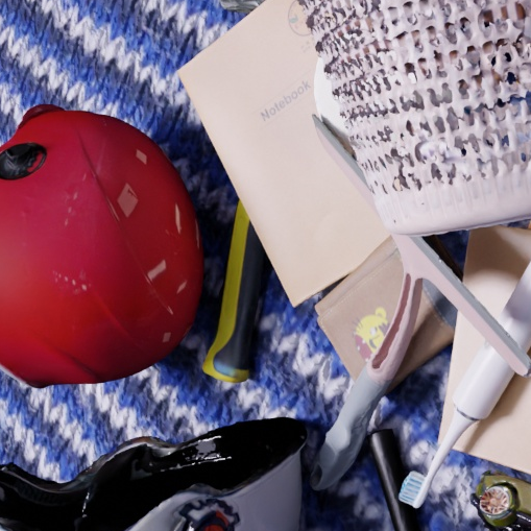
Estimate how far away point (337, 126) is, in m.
0.600
